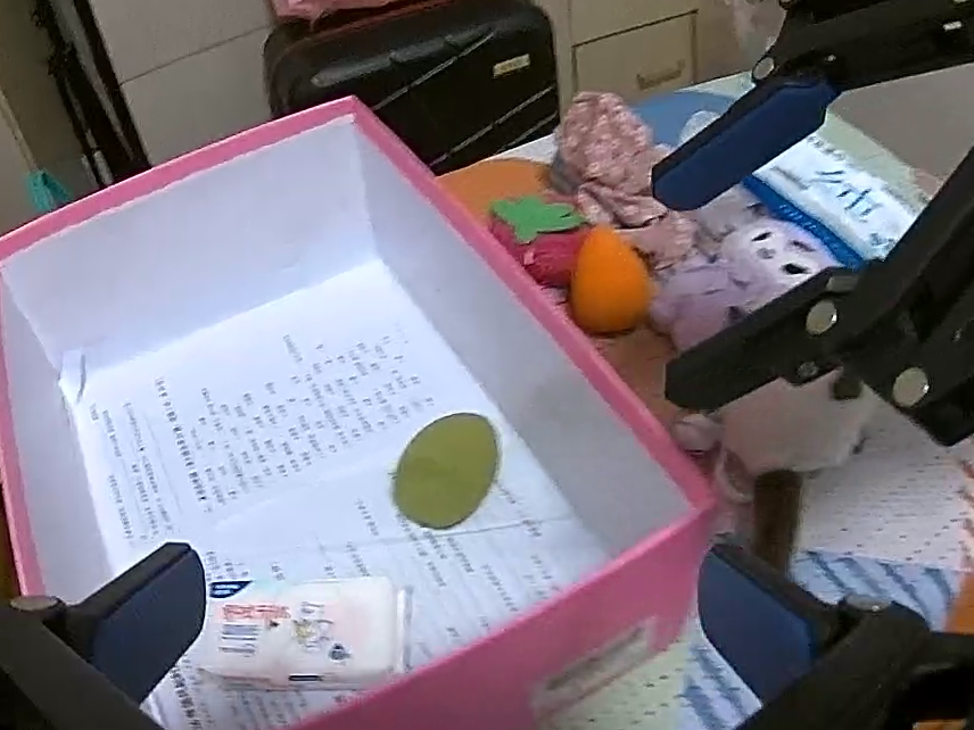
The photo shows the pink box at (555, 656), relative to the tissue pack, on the right.
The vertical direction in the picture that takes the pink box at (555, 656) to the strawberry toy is up.
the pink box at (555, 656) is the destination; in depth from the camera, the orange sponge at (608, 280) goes closer
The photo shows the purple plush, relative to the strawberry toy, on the right.
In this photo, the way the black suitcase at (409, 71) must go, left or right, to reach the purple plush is right.
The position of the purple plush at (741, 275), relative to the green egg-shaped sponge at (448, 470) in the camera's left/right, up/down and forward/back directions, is 0.147 m right, 0.092 m up and 0.026 m forward.
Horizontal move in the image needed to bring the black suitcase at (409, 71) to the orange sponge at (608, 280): right.
